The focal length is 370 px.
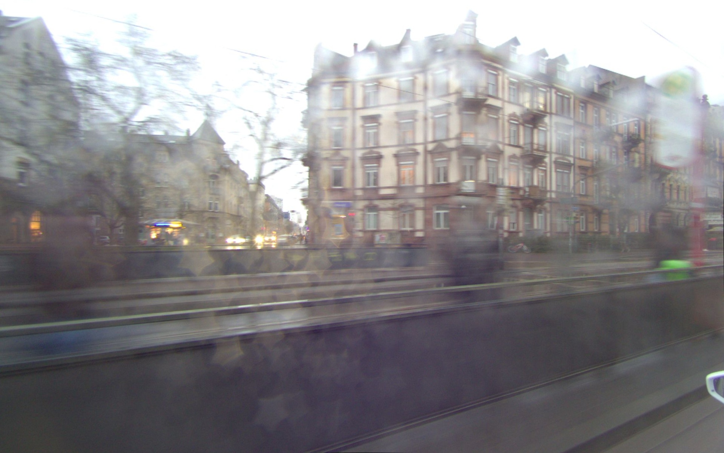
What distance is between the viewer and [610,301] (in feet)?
12.0

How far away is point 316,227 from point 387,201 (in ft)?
22.5

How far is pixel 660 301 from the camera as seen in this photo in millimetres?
4258

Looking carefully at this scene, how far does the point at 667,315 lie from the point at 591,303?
1537mm

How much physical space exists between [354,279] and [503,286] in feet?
27.1

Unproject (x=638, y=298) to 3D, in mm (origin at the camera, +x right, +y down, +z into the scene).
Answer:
(3010, 735, 4080)

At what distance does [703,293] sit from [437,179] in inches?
1070

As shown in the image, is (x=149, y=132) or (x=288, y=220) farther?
(x=288, y=220)

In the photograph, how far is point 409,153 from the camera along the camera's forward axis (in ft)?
108

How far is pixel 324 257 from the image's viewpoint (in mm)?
12766

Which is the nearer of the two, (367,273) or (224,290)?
(224,290)

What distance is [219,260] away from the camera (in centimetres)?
1104

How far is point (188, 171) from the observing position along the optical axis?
2443 inches

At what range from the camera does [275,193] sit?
11738 mm

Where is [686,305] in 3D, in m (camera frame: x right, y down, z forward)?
(4.09, 0.92, 4.72)

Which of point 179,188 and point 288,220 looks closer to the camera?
point 288,220

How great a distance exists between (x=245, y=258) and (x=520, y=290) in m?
9.55

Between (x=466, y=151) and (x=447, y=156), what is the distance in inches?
63.7

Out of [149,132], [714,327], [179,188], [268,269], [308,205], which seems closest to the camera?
[714,327]

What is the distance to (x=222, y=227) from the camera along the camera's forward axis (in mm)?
66002

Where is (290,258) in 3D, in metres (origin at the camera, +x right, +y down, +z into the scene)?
(-2.40, 0.92, 12.05)

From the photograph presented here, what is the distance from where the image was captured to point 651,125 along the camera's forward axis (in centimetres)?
541

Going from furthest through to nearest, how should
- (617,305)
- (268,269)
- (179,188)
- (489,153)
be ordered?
1. (179,188)
2. (489,153)
3. (268,269)
4. (617,305)
